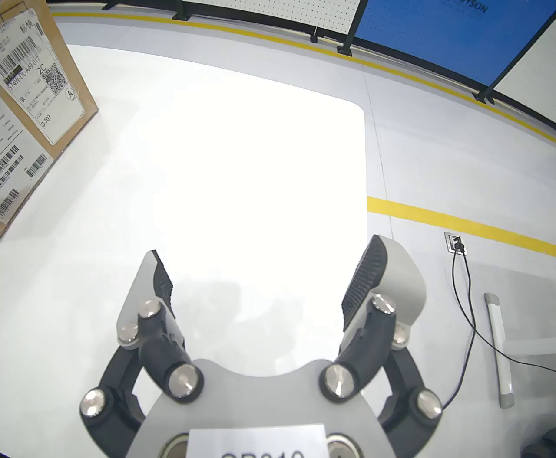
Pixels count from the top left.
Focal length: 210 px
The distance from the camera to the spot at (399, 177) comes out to 126 cm.
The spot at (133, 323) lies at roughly 8 cm from the camera.
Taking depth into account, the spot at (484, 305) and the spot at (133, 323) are 147 cm apart.
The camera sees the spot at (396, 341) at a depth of 8 cm.
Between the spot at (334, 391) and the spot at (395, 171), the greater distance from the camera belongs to the spot at (395, 171).
